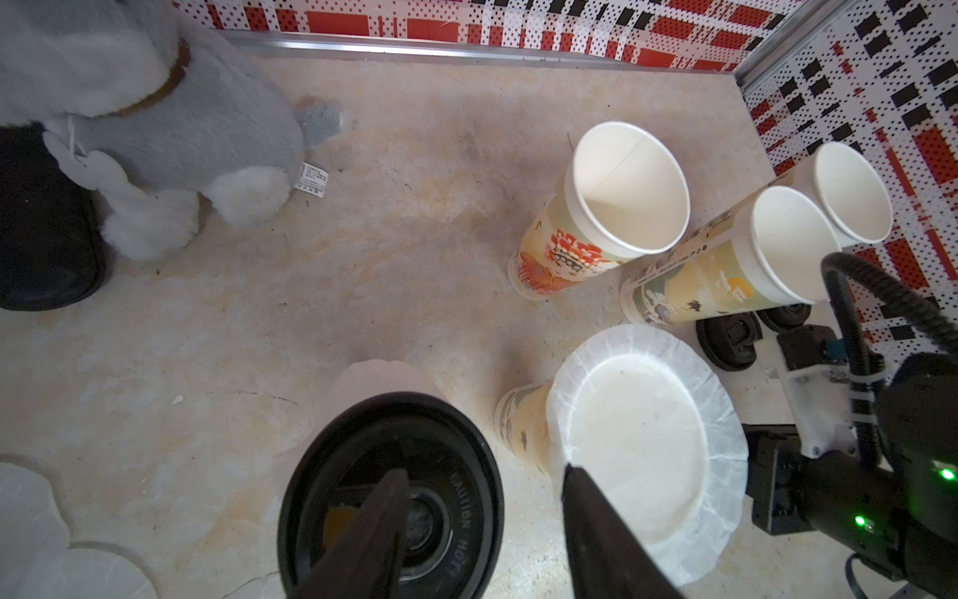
[request] How far must I push the gripper forward so the fingertips line up with the black lid at (730, 333)? Give it in millimetres. Format: JSON
[reply] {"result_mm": 281}
[request] Tell me how much farther the gripper must advance to line up with the grey plush dog at (167, 121). Give it in millimetres. Format: JSON
[reply] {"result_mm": 171}
[request] Is the cup at (746, 265) located on the left relative to the gripper in this image? Format: JSON
[reply] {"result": false}
[request] Estimate depth: the cup at (746, 265). Give it in millimetres. Format: JSON
[reply] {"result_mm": 246}
[request] how far left-right is the black lid at (730, 333) relative to the hand
Give it in millimetres. Format: JSON Count right as positive.
[reply] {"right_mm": 298}
[request] up/down in my cam frame to face the grey plush dog at (167, 121)
Format: JSON
[reply] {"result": "up"}
